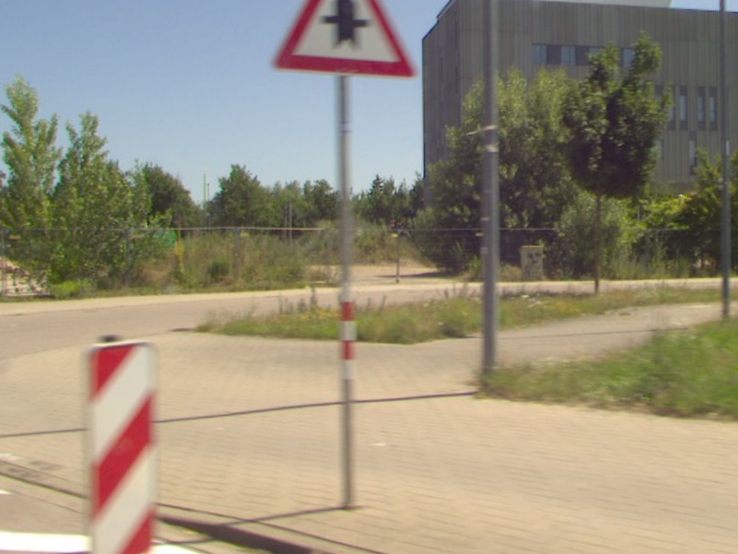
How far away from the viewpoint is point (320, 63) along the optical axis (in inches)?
186

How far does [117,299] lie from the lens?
1077 inches

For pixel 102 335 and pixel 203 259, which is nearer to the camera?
pixel 102 335

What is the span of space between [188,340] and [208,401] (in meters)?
6.97

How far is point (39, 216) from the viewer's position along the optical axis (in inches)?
1135

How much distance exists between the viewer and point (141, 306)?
80.4 ft

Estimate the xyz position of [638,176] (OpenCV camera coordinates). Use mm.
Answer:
(6733, -2416, 21990)

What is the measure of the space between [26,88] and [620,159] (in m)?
18.0

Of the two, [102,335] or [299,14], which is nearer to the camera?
[299,14]

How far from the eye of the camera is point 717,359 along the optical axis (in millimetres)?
9472

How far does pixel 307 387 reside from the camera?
30.4 ft

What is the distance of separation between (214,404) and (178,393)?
0.81m

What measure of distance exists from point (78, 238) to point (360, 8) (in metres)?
26.1

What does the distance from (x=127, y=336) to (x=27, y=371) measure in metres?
4.81

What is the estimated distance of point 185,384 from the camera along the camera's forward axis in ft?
32.4

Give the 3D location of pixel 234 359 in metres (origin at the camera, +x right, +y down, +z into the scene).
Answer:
(-1.75, 1.03, 12.25)

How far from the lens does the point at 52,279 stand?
28.5 m

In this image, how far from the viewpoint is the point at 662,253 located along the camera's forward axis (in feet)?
120

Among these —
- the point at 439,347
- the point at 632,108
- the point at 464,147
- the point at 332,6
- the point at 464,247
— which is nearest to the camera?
the point at 332,6

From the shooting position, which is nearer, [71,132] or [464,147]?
[71,132]

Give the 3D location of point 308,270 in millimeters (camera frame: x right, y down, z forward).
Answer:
(-2127, -233, 32868)

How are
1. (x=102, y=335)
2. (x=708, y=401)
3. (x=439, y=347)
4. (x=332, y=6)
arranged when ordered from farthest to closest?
(x=102, y=335) > (x=439, y=347) > (x=708, y=401) > (x=332, y=6)

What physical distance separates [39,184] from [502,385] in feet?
77.1
